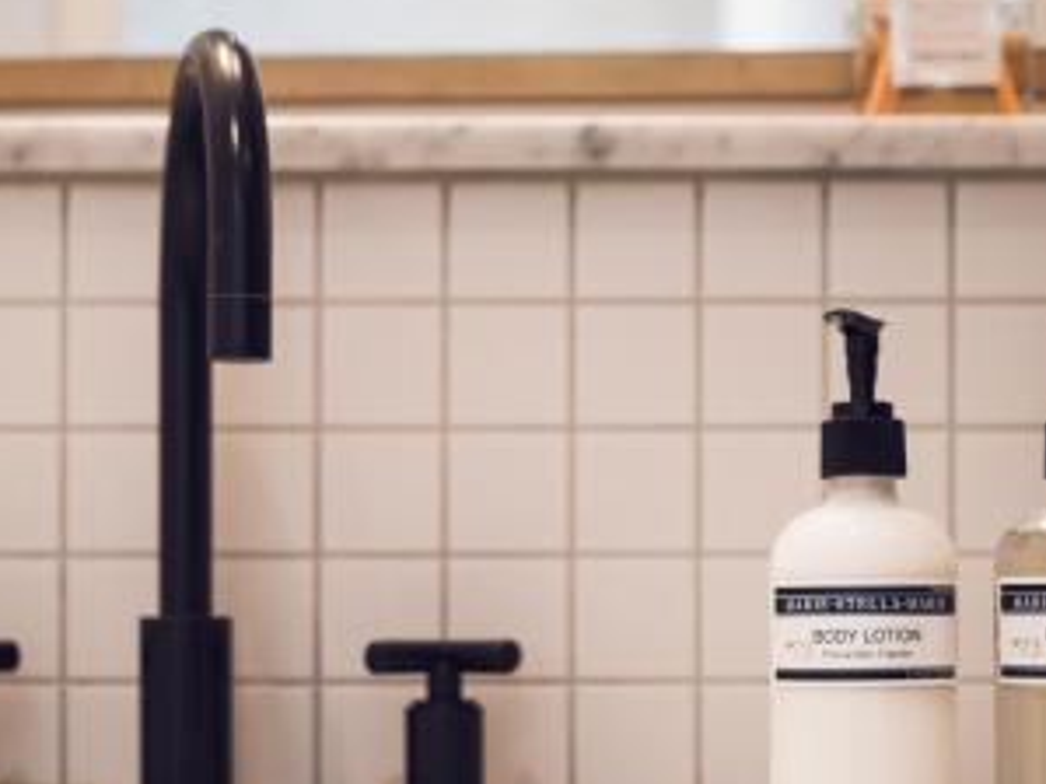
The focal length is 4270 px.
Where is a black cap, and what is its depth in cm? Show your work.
Location: (862, 411)
Edge pixels: (855, 313), (862, 474)
Apparent span = √((862 − 855)² + (474 − 313)²) = 161 px
Actual span ≈ 5.6 cm
Depth = focal length × actual span ÷ apparent span = 4270 × 5.6 ÷ 161 = 148.5 cm
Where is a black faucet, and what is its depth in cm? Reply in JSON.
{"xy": [187, 355], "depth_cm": 164.7}
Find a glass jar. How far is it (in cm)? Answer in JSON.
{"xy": [946, 15], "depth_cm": 178.7}
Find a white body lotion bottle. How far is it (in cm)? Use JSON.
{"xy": [862, 649], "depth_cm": 146.5}
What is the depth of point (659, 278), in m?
1.722
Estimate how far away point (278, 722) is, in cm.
171.4
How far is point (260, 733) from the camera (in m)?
1.714
